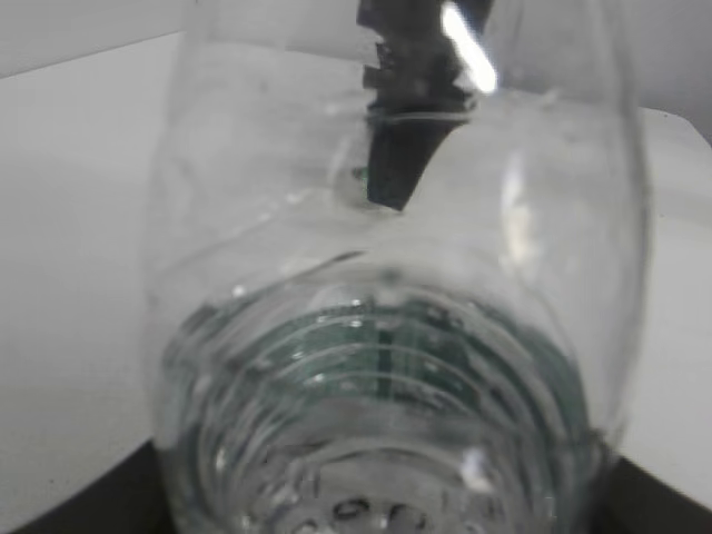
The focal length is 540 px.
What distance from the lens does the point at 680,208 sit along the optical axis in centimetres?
39.5

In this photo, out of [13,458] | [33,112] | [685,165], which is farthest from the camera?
[685,165]

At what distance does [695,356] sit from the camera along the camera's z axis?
24.6 centimetres

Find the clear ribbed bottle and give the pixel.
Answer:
(388,333)

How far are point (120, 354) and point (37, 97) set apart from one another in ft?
0.81

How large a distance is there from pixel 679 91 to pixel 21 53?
25.45 inches

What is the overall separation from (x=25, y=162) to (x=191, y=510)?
30.2 centimetres

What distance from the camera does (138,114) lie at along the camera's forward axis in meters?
0.39

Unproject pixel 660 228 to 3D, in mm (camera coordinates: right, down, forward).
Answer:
(194, -15, 354)

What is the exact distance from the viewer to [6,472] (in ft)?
0.55

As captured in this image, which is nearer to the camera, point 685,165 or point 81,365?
point 81,365

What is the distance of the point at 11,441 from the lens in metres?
0.18

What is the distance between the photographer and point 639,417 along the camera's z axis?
20.4cm

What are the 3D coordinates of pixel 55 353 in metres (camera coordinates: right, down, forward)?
(-0.116, 0.039, 0.209)

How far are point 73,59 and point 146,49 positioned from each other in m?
0.07

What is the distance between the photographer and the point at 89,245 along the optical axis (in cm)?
26.6

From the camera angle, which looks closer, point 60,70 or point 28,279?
point 28,279

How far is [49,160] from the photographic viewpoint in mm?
316
